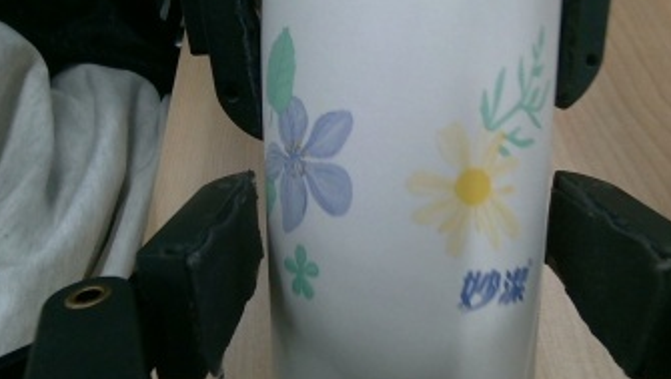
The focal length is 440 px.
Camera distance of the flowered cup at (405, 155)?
It's roughly 6.2 cm from the lens.
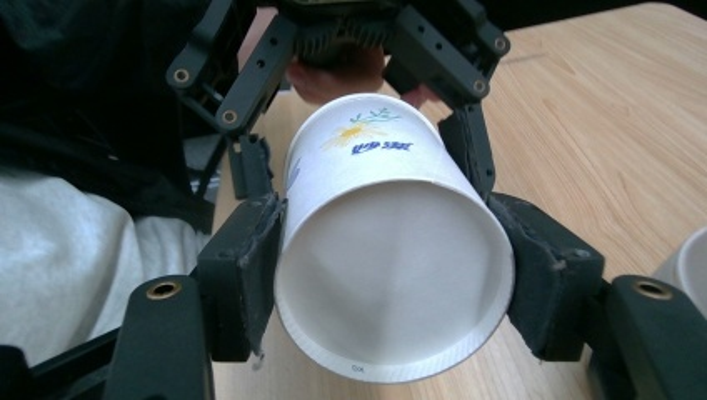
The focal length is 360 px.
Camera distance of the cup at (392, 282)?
It's roughly 8.0 cm from the lens.
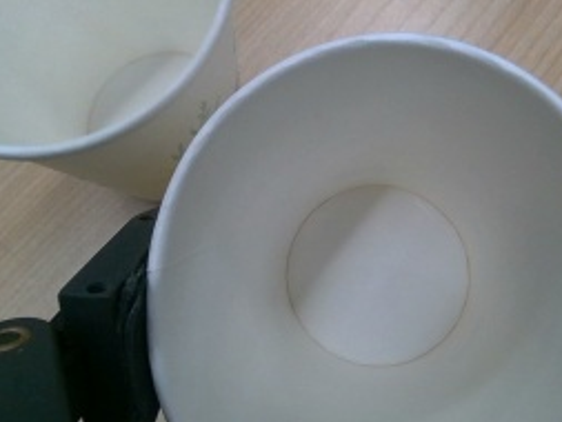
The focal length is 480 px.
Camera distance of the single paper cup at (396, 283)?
It's roughly 12.1 cm from the lens.
